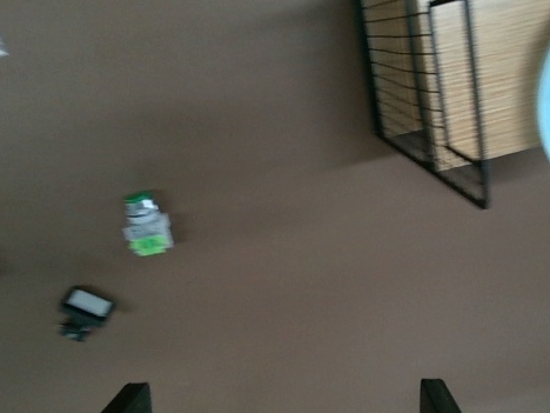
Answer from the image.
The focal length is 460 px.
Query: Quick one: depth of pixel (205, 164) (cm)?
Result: about 50 centimeters
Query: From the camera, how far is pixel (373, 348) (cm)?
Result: about 60 centimeters
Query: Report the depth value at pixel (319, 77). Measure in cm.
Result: about 48 centimeters
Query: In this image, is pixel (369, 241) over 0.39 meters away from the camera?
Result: yep
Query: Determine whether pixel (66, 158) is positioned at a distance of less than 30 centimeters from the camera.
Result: nope
